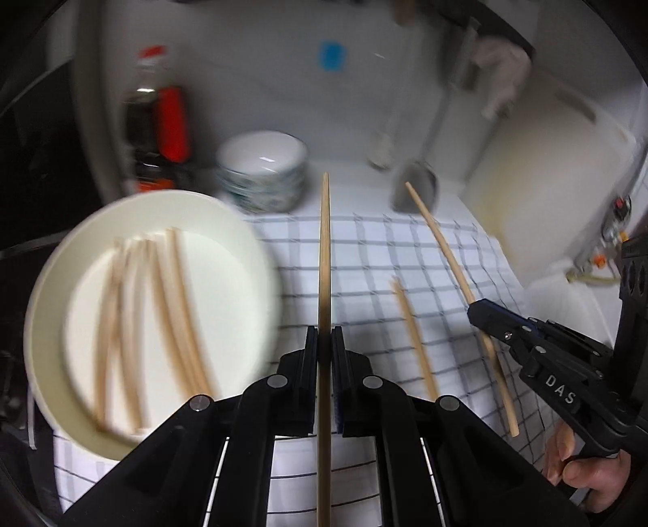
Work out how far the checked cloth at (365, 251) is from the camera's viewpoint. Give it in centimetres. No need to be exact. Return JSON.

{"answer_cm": 34}

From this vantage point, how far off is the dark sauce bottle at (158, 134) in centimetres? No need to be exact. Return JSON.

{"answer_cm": 22}

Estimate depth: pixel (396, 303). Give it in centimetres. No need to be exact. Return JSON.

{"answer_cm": 31}

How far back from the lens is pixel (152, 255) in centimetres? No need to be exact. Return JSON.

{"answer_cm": 25}

